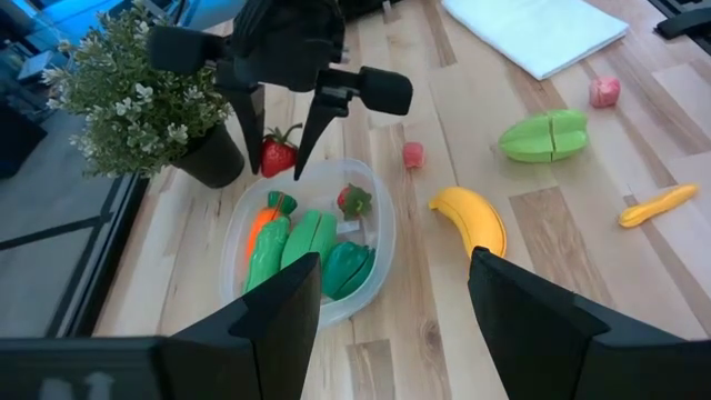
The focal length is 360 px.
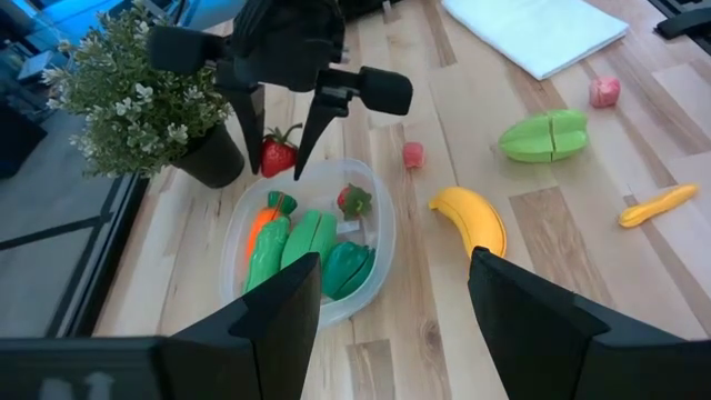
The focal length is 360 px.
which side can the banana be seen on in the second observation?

Right

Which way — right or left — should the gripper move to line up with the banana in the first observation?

Right

